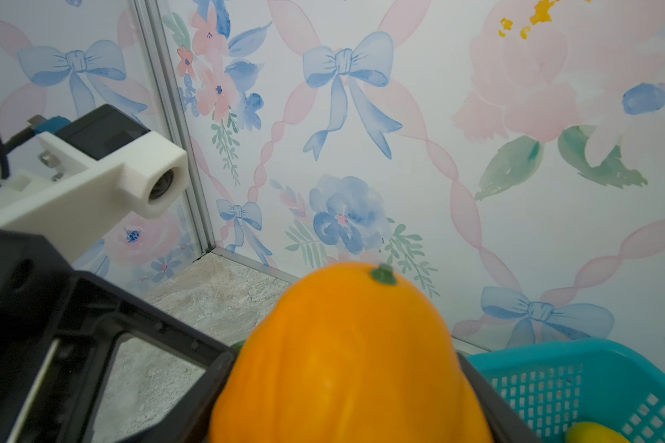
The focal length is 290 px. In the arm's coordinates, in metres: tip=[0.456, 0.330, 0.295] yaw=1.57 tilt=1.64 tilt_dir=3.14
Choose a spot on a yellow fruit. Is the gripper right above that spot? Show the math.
Yellow fruit: at (593, 441)
Where the gripper would land: (346, 367)
Gap right in the image ≈ 0.232 m
Gap up in the image ≈ 0.108 m (as if seen from straight overhead; perspective puts the point's pixel below the landing spot)
Image right, in the arm's axes = (cos(yaw), sin(yaw)) = (cos(1.57), sin(1.57)) = (0.001, 1.000)
Image up, in the arm's axes = (-sin(yaw), cos(yaw)) = (-1.000, 0.001)
Move = gap right × image right + gap up × image up = 0.232 × (0.001, 1.000) + 0.108 × (-1.000, 0.001) = (-0.108, 0.232) m
New position = tip + move = (0.456, 0.330) + (-0.108, 0.232) = (0.348, 0.562) m
Length of the move = √((-0.108)² + 0.232²) = 0.256 m
Lined up (within 0.02 m)? 0.256 ≥ 0.02, so no
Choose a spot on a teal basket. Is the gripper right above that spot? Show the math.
Teal basket: at (579, 381)
Where the gripper would land: (346, 367)
Gap right in the image ≈ 0.242 m
Gap up in the image ≈ 0.149 m (as if seen from straight overhead; perspective puts the point's pixel below the landing spot)
Image right, in the arm's axes = (cos(yaw), sin(yaw)) = (cos(1.57), sin(1.57)) = (0.001, 1.000)
Image up, in the arm's axes = (-sin(yaw), cos(yaw)) = (-1.000, 0.001)
Move = gap right × image right + gap up × image up = 0.242 × (0.001, 1.000) + 0.149 × (-1.000, 0.001) = (-0.149, 0.242) m
New position = tip + move = (0.456, 0.330) + (-0.149, 0.242) = (0.307, 0.572) m
Length of the move = √((-0.149)² + 0.242²) = 0.284 m
Lined up (within 0.02 m)? 0.284 ≥ 0.02, so no
